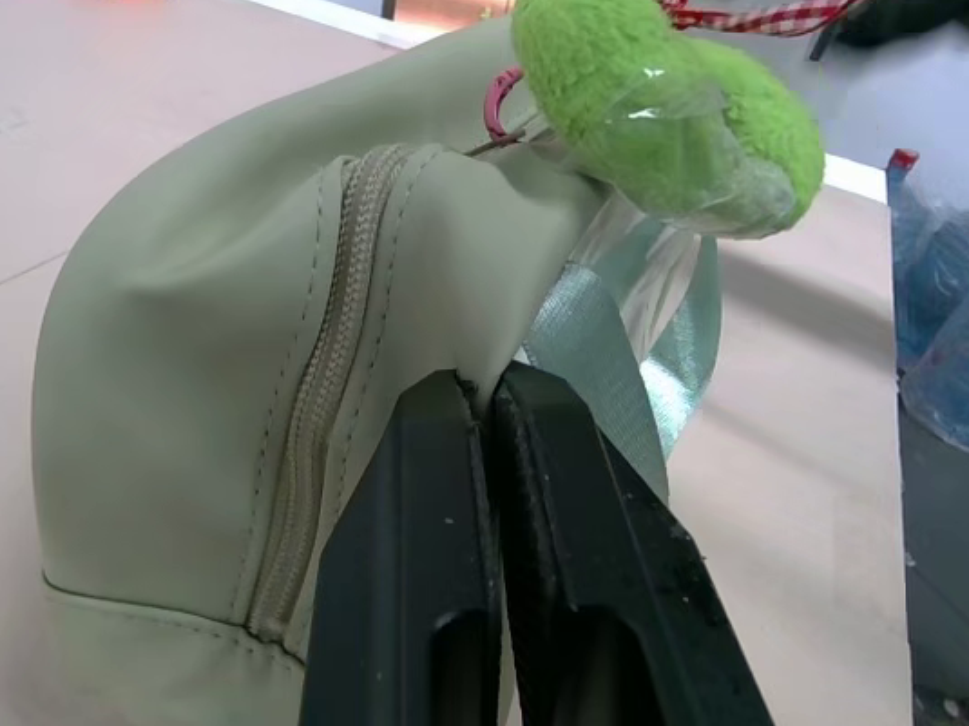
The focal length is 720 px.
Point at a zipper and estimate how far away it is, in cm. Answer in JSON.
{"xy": [366, 178], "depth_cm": 10.6}
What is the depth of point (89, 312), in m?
0.118
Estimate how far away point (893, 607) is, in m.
0.247
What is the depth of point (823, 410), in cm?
33.4
